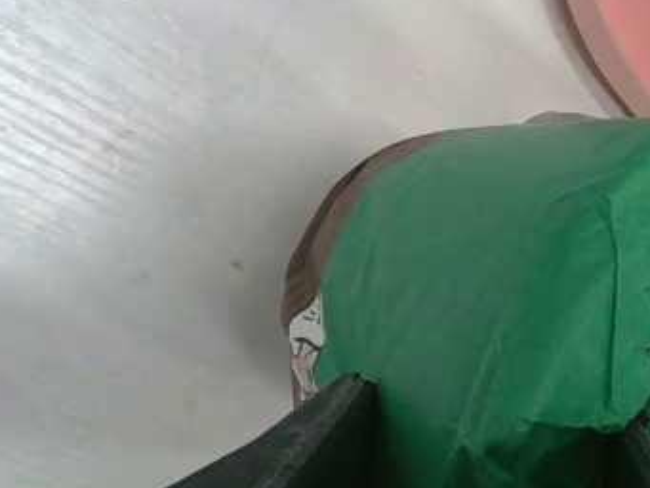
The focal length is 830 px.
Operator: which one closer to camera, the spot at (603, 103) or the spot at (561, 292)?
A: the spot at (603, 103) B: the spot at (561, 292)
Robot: B
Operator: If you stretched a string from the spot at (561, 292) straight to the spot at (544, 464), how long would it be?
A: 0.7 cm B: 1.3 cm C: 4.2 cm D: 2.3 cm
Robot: D
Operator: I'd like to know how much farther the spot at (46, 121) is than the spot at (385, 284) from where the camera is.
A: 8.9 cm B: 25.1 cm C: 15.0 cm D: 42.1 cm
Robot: A
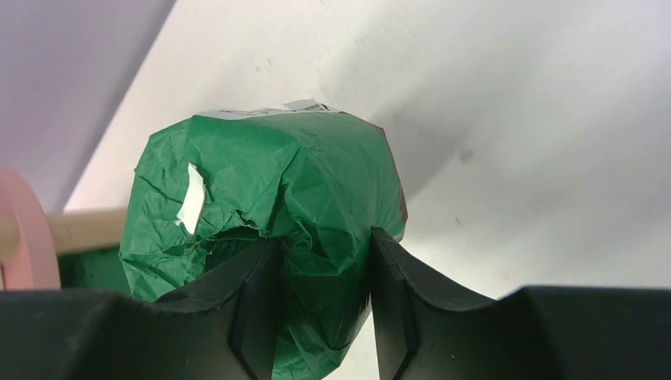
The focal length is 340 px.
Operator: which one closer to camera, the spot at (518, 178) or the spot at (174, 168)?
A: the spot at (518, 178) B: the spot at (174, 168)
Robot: B
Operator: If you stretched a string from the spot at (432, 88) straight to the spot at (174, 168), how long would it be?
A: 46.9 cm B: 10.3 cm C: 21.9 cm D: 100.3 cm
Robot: C
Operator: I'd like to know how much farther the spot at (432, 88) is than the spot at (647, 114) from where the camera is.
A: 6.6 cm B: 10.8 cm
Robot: A
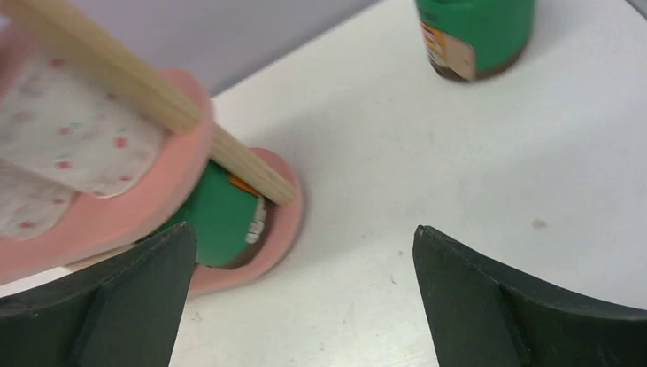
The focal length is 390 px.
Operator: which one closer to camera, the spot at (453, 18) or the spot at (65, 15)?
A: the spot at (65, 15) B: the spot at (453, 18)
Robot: A
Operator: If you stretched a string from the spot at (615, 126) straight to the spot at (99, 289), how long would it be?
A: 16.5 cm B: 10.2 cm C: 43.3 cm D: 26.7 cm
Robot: C
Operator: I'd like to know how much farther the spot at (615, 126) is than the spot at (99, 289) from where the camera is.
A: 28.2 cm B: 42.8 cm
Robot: A
